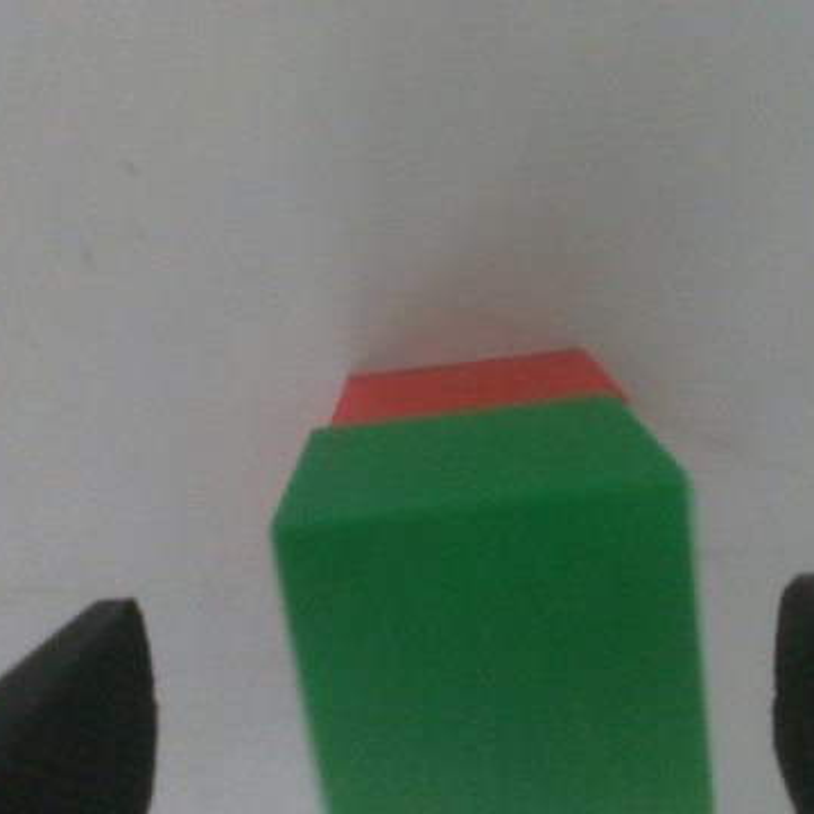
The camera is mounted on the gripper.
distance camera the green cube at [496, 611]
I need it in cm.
12.3 cm
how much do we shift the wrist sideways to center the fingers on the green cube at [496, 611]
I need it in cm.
Right by 0.3 cm
